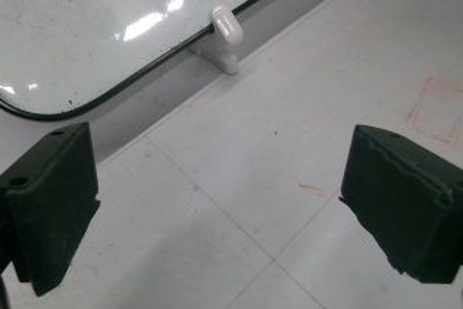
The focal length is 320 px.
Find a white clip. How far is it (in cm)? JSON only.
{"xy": [215, 46], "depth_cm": 18.6}
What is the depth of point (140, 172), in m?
0.17
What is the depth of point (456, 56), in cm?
20.6
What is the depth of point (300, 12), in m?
0.23
